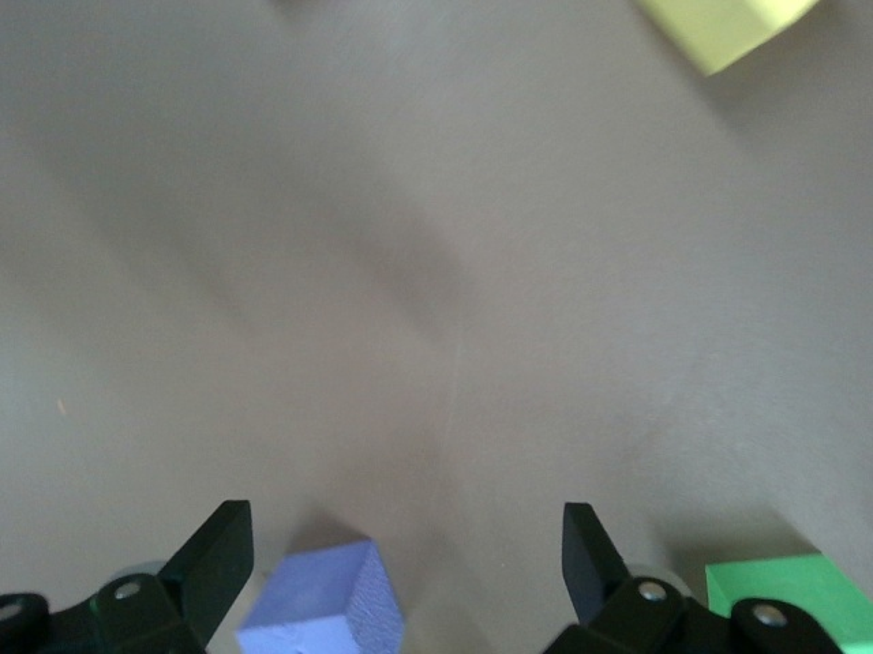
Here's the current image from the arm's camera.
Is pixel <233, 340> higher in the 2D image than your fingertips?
Yes.
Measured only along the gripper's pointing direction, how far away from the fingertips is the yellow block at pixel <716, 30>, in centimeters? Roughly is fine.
Something like 6 centimeters.
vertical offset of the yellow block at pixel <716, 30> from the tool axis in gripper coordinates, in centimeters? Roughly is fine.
The TCP, moving up or down in the gripper frame to center on the yellow block at pixel <716, 30>, needs to go 18 centimeters up.
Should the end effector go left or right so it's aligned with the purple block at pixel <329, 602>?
Left, judging by the image.
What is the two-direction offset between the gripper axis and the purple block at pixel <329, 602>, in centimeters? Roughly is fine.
The sideways and vertical offset from the gripper's axis to the purple block at pixel <329, 602> is 5 centimeters to the left and 8 centimeters down.
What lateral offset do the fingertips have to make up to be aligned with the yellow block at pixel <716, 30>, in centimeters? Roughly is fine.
12 centimeters to the right to line up with the yellow block at pixel <716, 30>.
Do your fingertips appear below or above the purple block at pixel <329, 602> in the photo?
The fingertips appear above the purple block at pixel <329, 602> in the photo.
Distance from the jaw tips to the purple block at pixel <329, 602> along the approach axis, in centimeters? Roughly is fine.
Approximately 9 centimeters.
